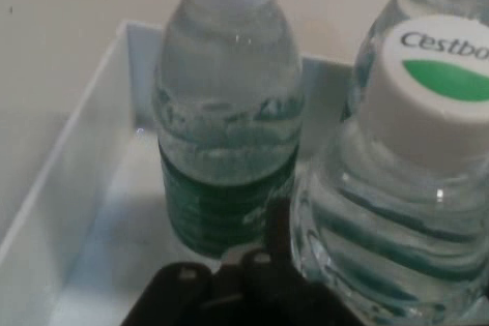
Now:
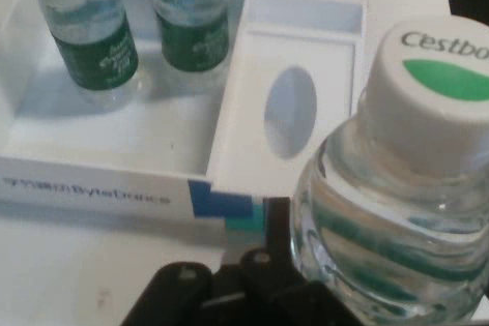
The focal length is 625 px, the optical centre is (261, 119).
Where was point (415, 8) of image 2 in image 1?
out of view
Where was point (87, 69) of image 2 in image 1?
[216, 225]
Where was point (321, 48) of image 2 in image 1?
out of view
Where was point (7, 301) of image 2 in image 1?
out of view
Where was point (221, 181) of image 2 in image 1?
out of view
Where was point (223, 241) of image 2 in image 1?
out of view
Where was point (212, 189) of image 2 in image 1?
out of view
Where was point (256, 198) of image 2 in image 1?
out of view
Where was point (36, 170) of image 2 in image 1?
out of view
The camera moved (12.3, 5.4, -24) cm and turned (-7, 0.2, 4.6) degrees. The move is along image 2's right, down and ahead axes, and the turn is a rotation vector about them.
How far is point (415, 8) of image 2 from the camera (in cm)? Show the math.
Match in image 1: out of view, so can't triangulate
Estimated depth ≈ 64.4 cm
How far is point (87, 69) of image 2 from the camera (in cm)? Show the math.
Match in image 1: (216, 225)
Lens distortion: small
With the camera's turn undone = (216, 225) rotated by (7, -0.2, -4.6) degrees = (220, 151)
Parallax in x = 220 - 87 = 133 px
Pixels from centre = 220 - 261 = -41 px
Depth = (focal length * move right - pixels from centre * move ahead) / parallax = (625 * 12.3 - (-41) * (-24)) / 133 = (7687.5 - 984) / 133 = 6703.5 / 133 = 50.4 cm
